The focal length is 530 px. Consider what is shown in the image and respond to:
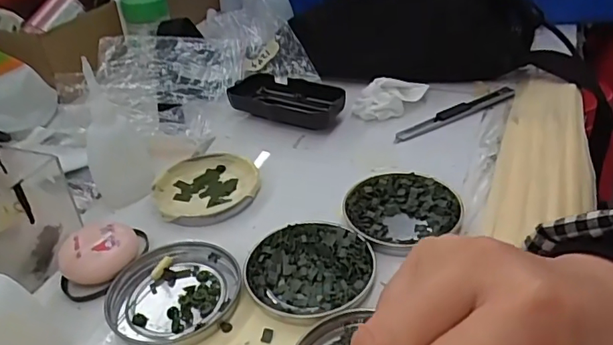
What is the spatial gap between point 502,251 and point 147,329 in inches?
8.60

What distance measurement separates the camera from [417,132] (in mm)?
453

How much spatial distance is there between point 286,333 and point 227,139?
22.9cm

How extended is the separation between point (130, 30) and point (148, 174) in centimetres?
24.9

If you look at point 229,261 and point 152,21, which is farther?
point 152,21

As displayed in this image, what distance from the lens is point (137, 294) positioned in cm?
32.7

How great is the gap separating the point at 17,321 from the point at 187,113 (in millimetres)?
270

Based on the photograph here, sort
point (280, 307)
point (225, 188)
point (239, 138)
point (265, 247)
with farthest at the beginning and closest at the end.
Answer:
point (239, 138), point (225, 188), point (265, 247), point (280, 307)

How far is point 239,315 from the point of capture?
30.4cm

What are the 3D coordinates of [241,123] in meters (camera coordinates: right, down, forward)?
(-0.062, -0.047, 0.505)

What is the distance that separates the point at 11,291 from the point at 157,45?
0.34 metres

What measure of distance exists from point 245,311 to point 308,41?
323 millimetres

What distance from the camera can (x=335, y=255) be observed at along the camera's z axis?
32.8cm

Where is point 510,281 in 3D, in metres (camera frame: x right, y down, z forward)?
(0.059, 0.032, 0.152)

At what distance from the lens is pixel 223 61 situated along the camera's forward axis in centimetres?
54.9

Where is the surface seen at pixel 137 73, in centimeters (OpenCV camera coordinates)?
(-16.7, -9.8, 51.9)

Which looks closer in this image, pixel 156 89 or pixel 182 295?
pixel 182 295

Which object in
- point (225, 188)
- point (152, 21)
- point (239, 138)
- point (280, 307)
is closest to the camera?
point (280, 307)

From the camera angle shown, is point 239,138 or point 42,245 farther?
point 239,138

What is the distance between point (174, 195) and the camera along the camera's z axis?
1.340ft

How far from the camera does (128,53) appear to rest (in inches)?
20.95

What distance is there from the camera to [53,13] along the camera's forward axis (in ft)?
1.84

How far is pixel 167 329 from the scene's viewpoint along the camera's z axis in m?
0.30
